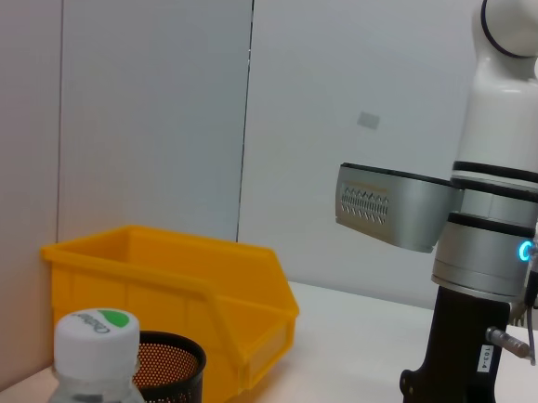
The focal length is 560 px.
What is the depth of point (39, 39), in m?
0.504
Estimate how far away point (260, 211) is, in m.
0.907
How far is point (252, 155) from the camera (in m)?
0.902
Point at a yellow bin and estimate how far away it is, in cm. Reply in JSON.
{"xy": [194, 282], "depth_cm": 47.2}
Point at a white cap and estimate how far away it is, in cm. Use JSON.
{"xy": [97, 340], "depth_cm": 20.8}
